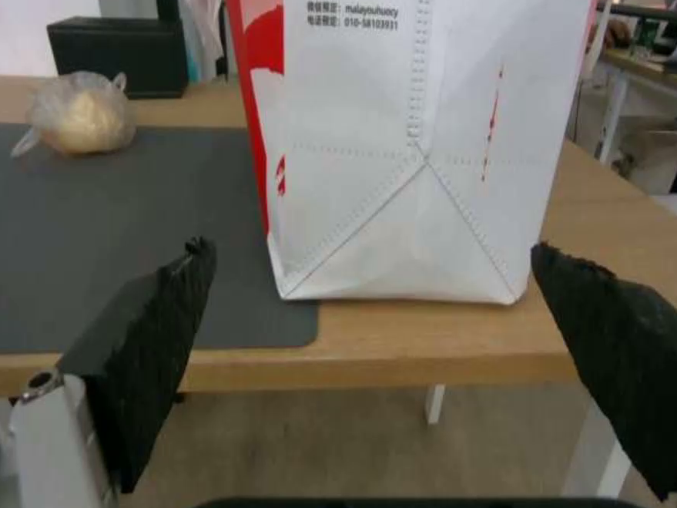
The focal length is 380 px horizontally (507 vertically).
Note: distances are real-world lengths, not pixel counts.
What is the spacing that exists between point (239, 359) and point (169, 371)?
19.2cm

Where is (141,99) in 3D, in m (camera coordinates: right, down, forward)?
(-0.369, -0.218, 0.703)

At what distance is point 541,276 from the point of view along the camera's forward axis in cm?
11.7

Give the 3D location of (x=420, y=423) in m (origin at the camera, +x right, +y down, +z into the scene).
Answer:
(0.279, 0.432, 1.272)

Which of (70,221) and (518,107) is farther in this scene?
(70,221)

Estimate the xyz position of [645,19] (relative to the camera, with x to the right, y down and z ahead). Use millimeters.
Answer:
(916, -524, 1099)

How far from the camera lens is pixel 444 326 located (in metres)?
0.307

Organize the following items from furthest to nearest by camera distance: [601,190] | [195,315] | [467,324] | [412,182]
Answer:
[601,190]
[467,324]
[412,182]
[195,315]

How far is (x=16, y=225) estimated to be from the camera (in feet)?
1.247

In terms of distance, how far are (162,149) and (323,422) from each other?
3.048ft

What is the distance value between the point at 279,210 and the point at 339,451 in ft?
3.413

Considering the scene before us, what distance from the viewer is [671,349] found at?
0.074 metres

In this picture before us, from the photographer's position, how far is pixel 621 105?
1278mm

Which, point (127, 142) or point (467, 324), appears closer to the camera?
point (467, 324)

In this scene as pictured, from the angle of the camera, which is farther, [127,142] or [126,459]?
[127,142]

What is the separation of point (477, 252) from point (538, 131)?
78 millimetres

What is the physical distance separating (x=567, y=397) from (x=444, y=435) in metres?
0.513

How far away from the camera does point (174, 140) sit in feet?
1.832

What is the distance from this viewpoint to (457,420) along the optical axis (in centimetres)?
128.4

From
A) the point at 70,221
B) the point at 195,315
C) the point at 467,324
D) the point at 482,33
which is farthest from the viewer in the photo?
the point at 70,221

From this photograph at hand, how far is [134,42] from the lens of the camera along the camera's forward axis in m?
0.672

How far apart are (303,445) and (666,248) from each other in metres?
1.046

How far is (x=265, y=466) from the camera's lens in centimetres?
115.6
